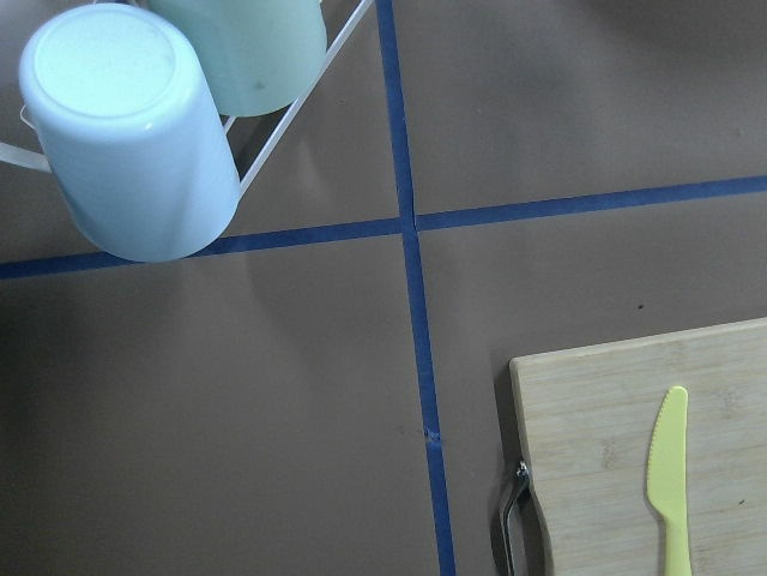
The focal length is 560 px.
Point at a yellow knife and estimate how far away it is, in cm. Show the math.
Pixel: (666, 474)
Endpoints: (647, 481), (684, 481)
Size in the image = 684 - 647 = 37 px
Physical size: about 2.2 cm
Distance from the camera = focal length * physical size / size in the image = 560 * 2.2 / 37 = 33.3 cm
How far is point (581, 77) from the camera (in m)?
0.339
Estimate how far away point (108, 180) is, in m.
0.196
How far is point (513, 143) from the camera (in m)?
0.341
